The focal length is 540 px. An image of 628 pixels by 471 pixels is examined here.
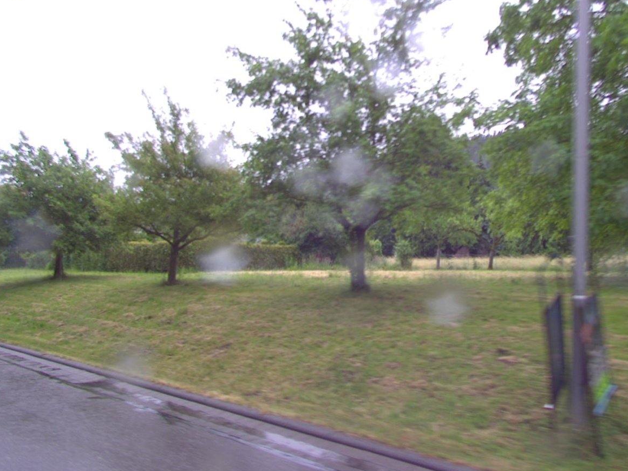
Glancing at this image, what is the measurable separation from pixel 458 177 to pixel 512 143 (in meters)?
2.12

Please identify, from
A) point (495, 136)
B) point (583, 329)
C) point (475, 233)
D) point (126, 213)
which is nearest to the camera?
point (583, 329)

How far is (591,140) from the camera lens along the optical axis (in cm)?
1085

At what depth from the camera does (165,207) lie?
49.0 feet

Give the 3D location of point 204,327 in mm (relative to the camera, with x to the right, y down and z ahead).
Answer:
(-1971, 1646, 9985)

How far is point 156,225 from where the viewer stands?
14940 millimetres

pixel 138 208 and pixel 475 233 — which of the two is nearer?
pixel 138 208

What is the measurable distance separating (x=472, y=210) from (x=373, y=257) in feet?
73.8

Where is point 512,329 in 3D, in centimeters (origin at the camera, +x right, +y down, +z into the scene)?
(270, 124, 710)

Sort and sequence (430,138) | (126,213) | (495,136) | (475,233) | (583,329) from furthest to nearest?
(475,233) > (126,213) > (495,136) > (430,138) > (583,329)

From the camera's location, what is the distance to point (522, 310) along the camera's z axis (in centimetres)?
794

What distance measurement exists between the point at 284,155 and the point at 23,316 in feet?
30.2

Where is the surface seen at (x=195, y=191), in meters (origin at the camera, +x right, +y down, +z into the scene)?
(-3.13, -1.12, 14.73)

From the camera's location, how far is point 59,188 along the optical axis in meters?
20.8

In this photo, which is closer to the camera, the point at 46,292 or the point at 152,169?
the point at 152,169

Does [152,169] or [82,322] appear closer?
[82,322]

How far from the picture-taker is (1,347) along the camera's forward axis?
1116cm

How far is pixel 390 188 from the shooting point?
8.80m

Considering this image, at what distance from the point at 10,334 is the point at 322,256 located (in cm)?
1904

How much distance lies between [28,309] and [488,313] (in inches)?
523

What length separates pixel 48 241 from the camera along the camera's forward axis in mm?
20387

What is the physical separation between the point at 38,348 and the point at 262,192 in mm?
5204

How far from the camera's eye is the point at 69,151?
22.9m
